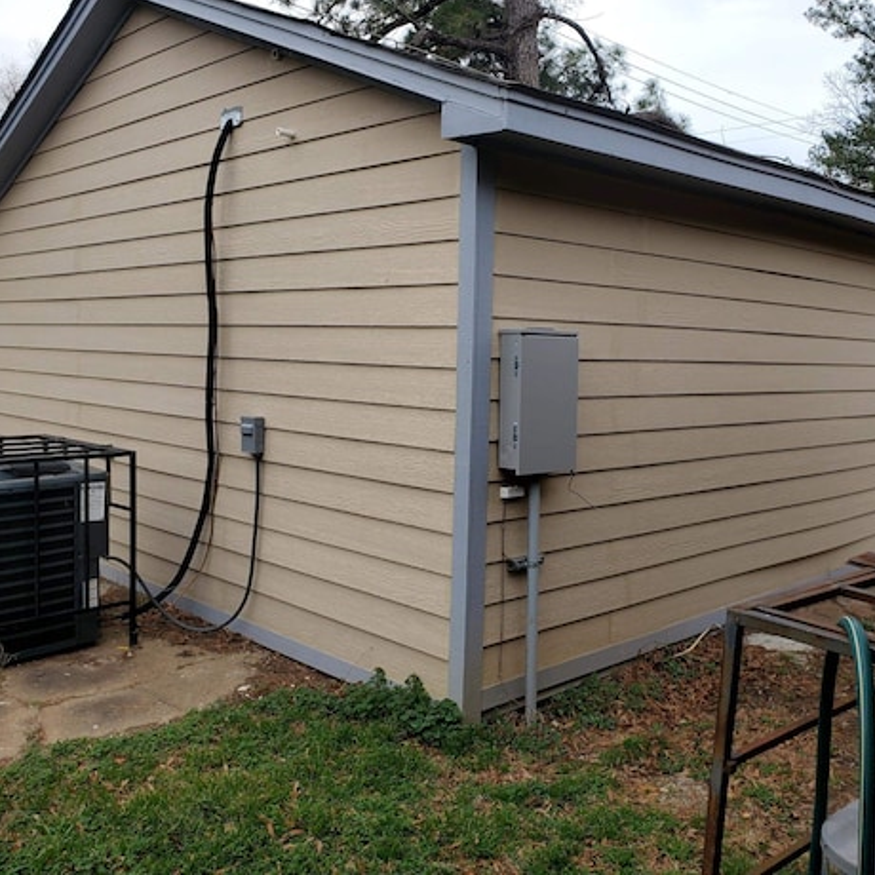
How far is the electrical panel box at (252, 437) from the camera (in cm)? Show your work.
Opposite edges: (252, 416), (252, 458)
Actual size ≈ 20.3 cm
Size in the image = 458 - 416 = 42 px
Focal length ≈ 900 px
Depth = focal length · actual size / size in the image = 900 · 20.3 / 42 = 435.0 cm
